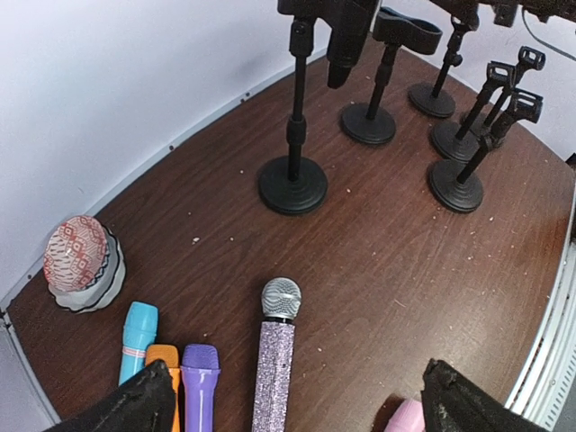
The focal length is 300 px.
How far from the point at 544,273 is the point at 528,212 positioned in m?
0.128

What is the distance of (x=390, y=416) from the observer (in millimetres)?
330

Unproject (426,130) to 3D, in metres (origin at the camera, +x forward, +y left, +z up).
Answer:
(0.566, -0.268, 0.196)

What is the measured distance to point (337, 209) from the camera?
0.470m

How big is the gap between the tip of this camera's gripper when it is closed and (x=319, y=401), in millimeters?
302

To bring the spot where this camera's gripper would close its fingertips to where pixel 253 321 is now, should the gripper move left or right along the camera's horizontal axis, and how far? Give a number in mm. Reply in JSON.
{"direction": "left", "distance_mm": 58}

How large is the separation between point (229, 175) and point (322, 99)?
0.262m

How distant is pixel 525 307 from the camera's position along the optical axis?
397 millimetres

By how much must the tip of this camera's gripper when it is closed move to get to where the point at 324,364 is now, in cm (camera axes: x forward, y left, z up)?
(27.0, -3.5, -12.6)

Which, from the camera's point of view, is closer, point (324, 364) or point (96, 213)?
point (324, 364)

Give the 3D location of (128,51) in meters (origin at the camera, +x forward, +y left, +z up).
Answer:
(0.351, 0.248, 0.257)

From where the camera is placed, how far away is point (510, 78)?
0.361 meters

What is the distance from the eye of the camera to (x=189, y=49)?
435mm

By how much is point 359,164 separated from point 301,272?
0.220m

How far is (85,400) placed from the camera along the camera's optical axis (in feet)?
1.027

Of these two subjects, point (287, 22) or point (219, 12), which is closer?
point (219, 12)

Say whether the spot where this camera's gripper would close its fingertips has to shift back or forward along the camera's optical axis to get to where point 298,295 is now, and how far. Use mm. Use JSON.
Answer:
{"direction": "forward", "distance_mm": 276}

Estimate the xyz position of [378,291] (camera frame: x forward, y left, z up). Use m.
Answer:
(0.411, -0.116, -0.093)

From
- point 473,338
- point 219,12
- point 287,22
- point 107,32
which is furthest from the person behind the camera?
point 287,22

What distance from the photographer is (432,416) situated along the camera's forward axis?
0.081 m

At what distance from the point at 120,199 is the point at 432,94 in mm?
672

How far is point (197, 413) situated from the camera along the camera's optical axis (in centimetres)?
29.7

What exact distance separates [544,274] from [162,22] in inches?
30.51

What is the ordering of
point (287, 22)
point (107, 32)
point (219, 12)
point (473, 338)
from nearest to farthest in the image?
point (107, 32) → point (473, 338) → point (219, 12) → point (287, 22)

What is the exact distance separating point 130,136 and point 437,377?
541 mm

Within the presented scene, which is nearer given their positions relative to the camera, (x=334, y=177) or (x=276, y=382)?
(x=276, y=382)

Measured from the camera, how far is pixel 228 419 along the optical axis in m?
0.324
